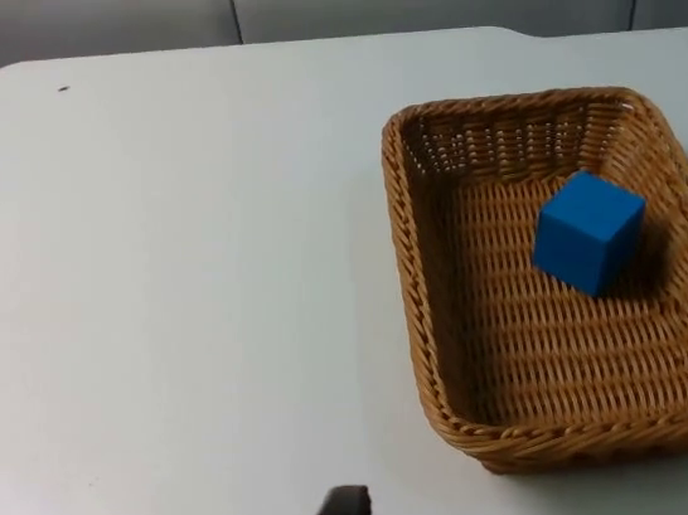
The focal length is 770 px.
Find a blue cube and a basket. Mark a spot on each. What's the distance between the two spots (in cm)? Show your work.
Blue cube: pixel (589, 226), depth ≈ 48.3 cm
Basket: pixel (542, 377), depth ≈ 47.5 cm
Difference across the image ≈ 9.9 cm
Depth difference = 48.3 − 47.5 = 0.8 cm
Distance = √(difference across the image² + depth difference²) = √(9.9² + 0.8²) = 9.9 cm
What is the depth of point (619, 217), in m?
0.488
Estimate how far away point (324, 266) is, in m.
0.559
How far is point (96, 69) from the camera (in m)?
0.743
